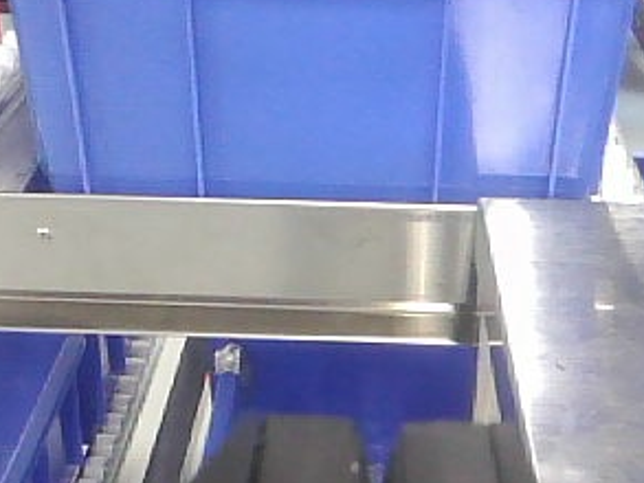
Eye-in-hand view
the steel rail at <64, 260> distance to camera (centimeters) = 65
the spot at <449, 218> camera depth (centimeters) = 63
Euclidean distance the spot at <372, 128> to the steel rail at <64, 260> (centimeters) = 20
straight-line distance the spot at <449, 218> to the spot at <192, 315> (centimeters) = 17
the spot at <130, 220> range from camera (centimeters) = 64
